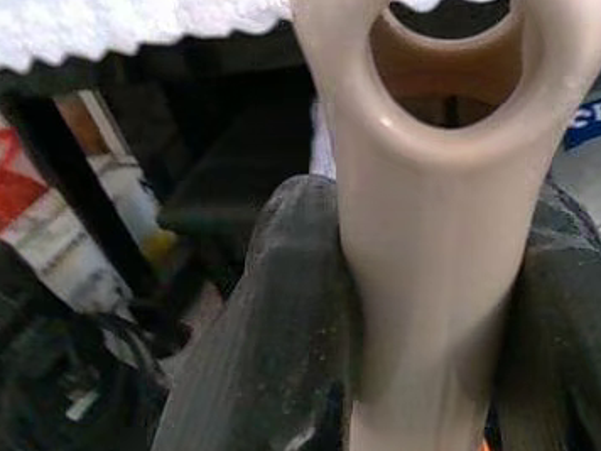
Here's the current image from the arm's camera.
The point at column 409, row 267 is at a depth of 71 millimetres.
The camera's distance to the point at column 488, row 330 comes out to 78 millimetres.
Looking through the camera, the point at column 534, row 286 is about 71 millimetres away.
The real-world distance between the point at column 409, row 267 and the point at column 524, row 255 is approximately 14 millimetres.
